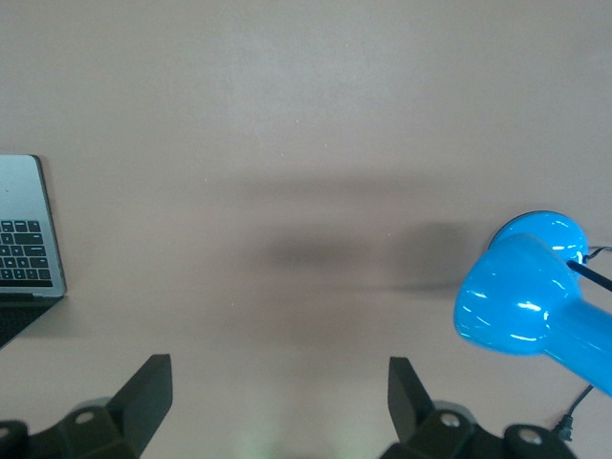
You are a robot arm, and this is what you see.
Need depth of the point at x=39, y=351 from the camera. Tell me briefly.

About 23.3 inches.

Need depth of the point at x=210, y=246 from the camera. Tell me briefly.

About 21.1 inches.

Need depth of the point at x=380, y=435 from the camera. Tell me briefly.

About 24.8 inches.

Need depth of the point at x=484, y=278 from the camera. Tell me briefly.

About 12.4 inches.

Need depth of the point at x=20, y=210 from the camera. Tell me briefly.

About 20.3 inches.

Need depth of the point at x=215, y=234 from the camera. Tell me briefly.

About 20.9 inches.

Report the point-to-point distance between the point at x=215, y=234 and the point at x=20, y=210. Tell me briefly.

Estimated: 10.8 inches.

